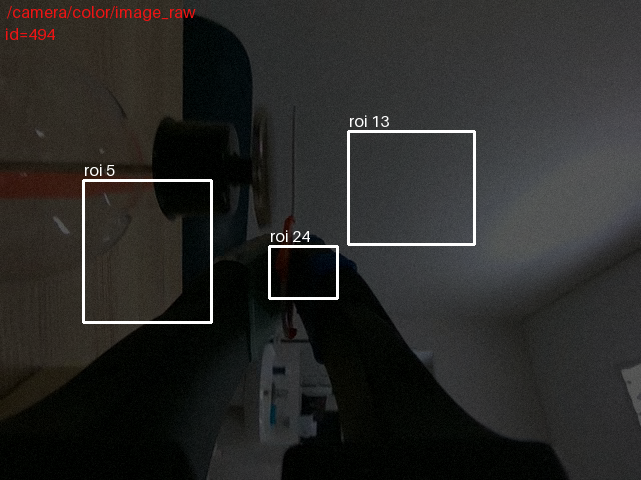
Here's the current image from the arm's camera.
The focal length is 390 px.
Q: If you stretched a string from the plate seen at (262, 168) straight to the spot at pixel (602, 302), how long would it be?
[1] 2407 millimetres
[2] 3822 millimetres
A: [1]
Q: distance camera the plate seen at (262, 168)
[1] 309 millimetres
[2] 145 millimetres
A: [2]
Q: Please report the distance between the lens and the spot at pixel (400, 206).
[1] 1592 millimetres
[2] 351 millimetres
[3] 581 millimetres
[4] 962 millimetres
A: [1]
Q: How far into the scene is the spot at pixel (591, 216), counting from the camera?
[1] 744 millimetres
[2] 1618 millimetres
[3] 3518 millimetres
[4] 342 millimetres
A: [2]
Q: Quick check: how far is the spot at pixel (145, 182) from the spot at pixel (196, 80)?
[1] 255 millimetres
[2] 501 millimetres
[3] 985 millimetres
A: [2]
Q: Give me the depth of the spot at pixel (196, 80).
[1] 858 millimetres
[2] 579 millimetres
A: [2]
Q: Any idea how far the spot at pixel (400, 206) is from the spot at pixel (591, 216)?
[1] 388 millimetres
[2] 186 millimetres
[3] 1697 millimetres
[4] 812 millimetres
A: [4]
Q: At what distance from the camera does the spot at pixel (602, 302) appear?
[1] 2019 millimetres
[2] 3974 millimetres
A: [1]
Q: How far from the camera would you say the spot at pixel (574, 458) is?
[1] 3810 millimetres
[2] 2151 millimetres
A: [2]
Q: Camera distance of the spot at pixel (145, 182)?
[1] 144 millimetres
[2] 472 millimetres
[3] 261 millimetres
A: [1]
